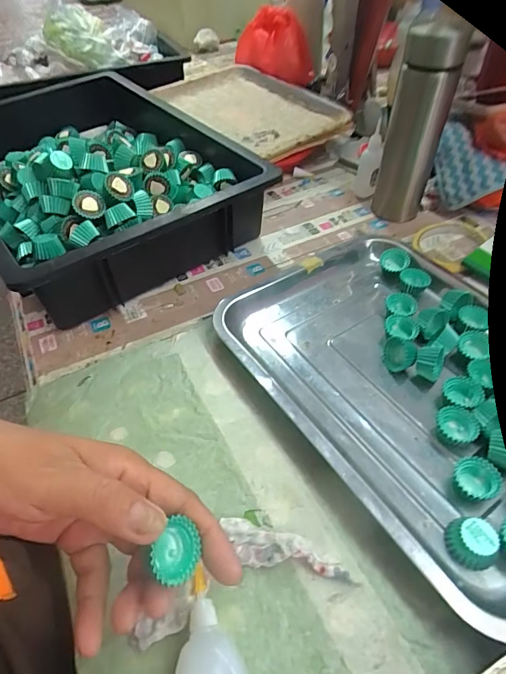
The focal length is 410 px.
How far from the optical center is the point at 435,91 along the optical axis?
0.432 metres

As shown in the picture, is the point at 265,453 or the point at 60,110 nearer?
the point at 265,453

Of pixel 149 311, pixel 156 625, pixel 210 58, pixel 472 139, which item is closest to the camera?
pixel 156 625

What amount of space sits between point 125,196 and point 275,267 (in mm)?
186

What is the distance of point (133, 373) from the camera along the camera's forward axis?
38.7 centimetres

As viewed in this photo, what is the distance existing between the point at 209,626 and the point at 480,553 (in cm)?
17.7

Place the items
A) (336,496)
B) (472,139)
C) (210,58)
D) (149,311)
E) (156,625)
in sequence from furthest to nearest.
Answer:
1. (210,58)
2. (472,139)
3. (149,311)
4. (336,496)
5. (156,625)

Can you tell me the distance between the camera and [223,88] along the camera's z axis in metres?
0.778

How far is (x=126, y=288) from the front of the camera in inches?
22.67

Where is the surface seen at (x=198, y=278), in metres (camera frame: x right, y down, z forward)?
(-0.065, -0.069, 0.484)

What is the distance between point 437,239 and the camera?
52.0cm

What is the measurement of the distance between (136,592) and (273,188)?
54.0 centimetres

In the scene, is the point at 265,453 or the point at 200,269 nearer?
the point at 265,453

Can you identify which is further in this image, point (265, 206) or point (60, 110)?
point (60, 110)

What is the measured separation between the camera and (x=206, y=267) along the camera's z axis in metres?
0.496

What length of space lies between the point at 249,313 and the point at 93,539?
0.824ft

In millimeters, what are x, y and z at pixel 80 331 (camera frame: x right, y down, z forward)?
(-183, -5, 430)

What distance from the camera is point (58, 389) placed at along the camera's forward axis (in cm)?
37.8

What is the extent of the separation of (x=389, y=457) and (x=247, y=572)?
13.9 centimetres

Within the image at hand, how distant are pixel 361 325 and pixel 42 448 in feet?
1.052

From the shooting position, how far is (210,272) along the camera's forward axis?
49.1 cm

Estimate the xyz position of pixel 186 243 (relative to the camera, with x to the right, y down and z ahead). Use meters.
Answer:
(-0.086, -0.121, 0.522)

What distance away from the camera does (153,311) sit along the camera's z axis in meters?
0.449
